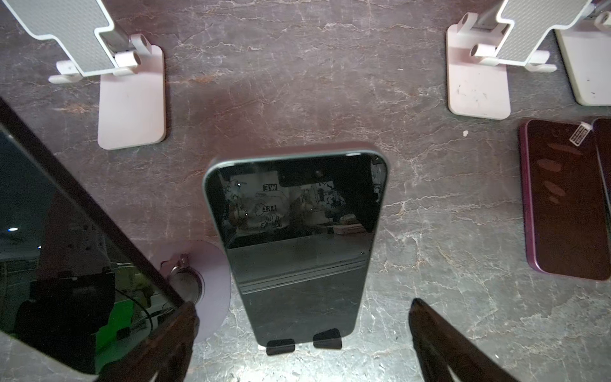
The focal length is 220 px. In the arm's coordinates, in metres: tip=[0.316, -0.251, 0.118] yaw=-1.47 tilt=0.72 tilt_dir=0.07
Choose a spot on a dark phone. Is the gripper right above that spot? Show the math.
Dark phone: at (297, 244)
Spot straight below the gripper: (301, 297)
Error right in the image: about -0.002 m
Error up in the image: about 0.026 m
Image right, in the arm's axes = (cos(yaw), sin(yaw)) = (cos(-1.47), sin(-1.47)) = (0.101, -0.995)
Image up, in the arm's axes = (-sin(yaw), cos(yaw)) = (0.995, 0.101)
Move = error right * image right + error up * image up = -0.002 * (0.101, -0.995) + 0.026 * (0.995, 0.101) = (0.026, 0.005) m
Target = tip + move = (0.316, -0.251) + (0.026, 0.005) = (0.342, -0.246) m
Length of the move = sqrt(0.026^2 + 0.005^2) = 0.026 m
Lined up (within 0.02 m)? 0.026 >= 0.02, so no
